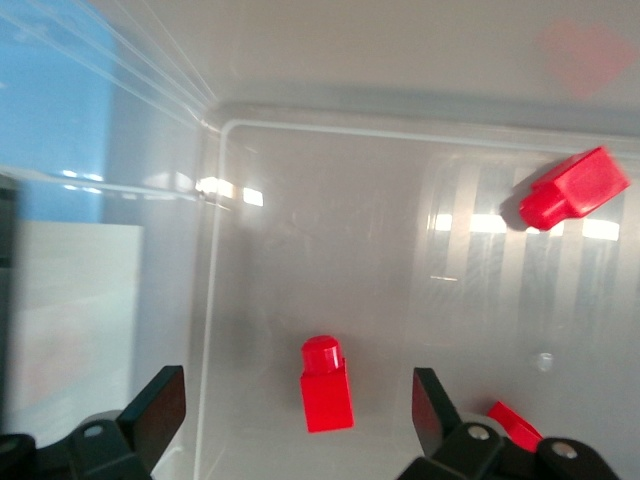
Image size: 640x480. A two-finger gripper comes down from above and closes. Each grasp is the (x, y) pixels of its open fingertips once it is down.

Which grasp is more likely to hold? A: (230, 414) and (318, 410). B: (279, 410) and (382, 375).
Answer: B

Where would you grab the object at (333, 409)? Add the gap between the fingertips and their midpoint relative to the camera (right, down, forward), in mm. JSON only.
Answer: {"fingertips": [[290, 379], [364, 368]], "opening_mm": 54, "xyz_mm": [3, 93, 277]}

